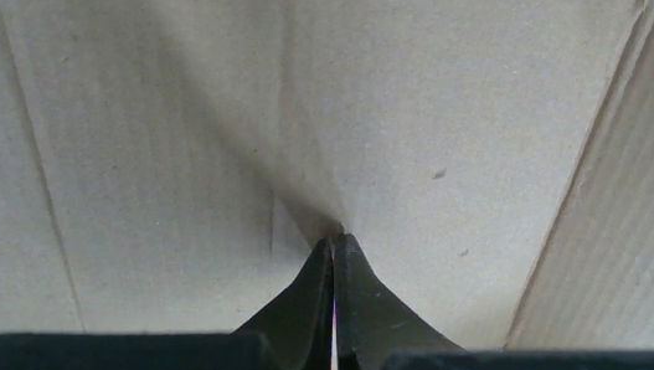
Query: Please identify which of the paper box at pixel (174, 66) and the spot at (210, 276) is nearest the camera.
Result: Going with the paper box at pixel (174, 66).
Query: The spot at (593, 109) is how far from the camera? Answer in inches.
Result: Its depth is about 5.7 in.
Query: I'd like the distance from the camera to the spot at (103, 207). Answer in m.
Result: It's about 0.125 m away.
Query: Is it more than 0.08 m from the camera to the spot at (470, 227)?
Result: yes
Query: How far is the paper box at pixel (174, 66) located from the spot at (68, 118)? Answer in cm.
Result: About 2.4 cm apart.
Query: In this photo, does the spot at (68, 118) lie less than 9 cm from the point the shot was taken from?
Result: no
